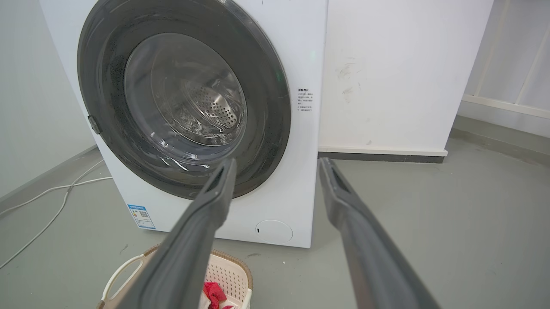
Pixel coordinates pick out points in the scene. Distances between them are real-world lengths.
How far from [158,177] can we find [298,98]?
0.423m

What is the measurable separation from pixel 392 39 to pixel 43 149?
1709 mm

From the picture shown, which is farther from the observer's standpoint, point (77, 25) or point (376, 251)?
point (77, 25)

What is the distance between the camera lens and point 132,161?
0.554 metres

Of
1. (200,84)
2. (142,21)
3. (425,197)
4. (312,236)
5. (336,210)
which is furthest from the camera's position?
(425,197)

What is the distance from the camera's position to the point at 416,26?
0.811 meters

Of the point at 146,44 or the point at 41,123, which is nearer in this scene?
the point at 146,44

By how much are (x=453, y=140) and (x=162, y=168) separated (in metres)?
1.582

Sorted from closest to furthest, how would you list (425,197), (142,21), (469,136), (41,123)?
(142,21) → (425,197) → (41,123) → (469,136)

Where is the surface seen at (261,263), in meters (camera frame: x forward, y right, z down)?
(0.657, -0.034, 0.343)

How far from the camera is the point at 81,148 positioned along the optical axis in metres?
1.210

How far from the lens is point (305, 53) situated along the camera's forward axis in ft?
1.269

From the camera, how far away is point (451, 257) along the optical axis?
0.638 meters

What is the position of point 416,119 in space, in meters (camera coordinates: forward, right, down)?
(0.987, 0.678, -0.156)

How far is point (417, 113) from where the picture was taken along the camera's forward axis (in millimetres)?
974

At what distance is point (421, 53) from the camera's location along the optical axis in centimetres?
85.3

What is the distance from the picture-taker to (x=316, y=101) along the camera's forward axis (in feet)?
1.403

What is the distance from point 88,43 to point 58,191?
1002 mm

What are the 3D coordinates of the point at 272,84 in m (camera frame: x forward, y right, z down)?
(0.386, 0.000, -0.124)

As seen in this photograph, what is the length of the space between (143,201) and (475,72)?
1925 millimetres

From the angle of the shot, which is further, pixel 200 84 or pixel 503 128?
pixel 503 128

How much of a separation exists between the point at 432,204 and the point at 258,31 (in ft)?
3.016

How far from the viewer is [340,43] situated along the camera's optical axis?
0.886 m
